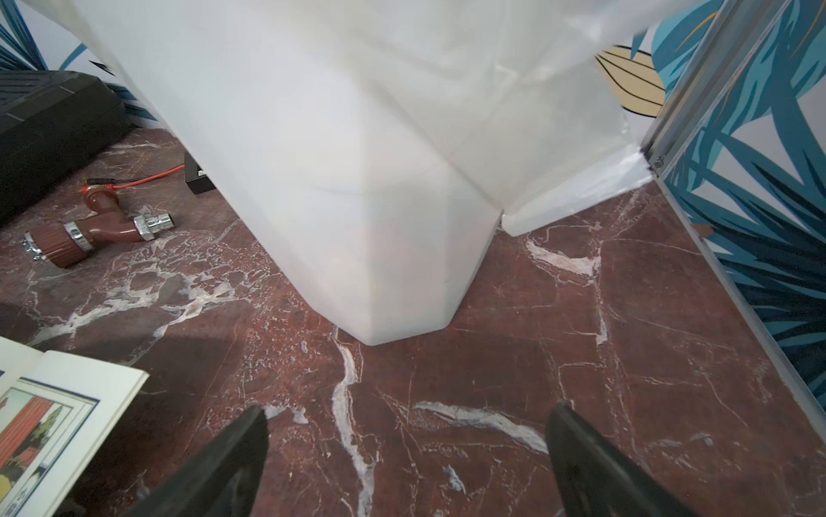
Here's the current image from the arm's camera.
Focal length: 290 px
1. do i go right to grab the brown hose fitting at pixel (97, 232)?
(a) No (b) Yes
(a) No
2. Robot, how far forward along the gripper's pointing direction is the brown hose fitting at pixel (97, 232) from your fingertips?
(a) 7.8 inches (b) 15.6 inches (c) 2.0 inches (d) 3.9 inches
(a) 7.8 inches
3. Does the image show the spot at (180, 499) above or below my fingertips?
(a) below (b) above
(a) below
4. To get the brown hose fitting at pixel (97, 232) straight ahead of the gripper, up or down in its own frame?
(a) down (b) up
(a) down
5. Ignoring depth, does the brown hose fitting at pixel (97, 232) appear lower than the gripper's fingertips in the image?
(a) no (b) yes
(a) no
